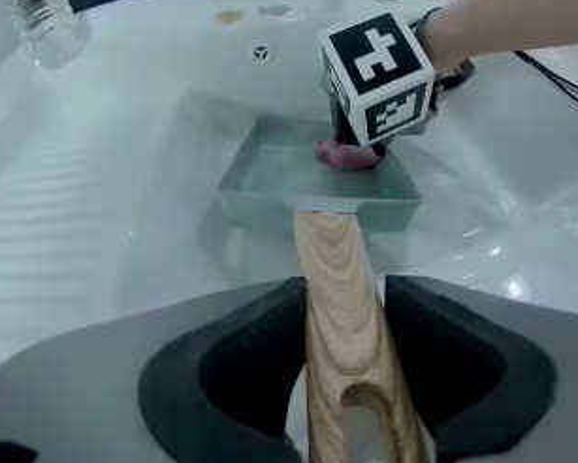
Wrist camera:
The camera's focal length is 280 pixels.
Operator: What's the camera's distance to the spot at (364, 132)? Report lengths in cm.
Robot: Approximately 20 cm
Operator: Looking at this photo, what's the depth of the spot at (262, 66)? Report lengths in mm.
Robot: Approximately 303 mm
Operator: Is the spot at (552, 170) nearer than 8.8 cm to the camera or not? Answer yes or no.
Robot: No
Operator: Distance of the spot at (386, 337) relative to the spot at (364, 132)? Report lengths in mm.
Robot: Approximately 152 mm
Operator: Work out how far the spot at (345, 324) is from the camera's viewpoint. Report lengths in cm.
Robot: Approximately 11 cm
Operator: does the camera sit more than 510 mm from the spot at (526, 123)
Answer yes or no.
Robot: No
